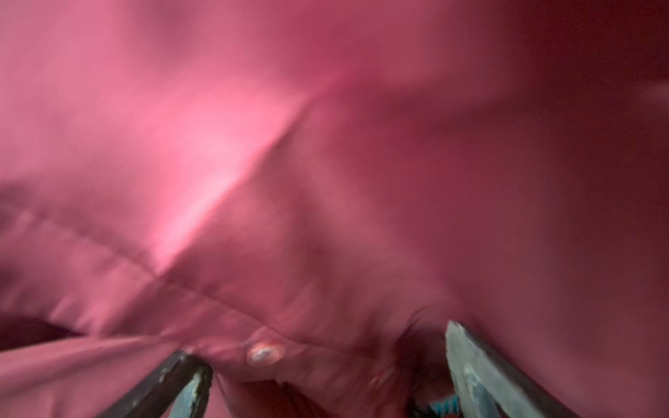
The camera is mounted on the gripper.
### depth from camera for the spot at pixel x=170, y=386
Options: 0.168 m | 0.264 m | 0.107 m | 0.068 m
0.068 m

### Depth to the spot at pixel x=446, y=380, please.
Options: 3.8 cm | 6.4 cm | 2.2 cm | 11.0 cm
11.0 cm

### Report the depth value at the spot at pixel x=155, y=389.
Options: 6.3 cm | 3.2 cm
6.3 cm

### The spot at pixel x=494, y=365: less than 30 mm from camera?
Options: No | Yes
No

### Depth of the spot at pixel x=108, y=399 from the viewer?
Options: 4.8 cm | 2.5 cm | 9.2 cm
9.2 cm

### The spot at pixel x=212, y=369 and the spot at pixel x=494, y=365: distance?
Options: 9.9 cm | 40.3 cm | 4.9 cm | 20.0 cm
9.9 cm

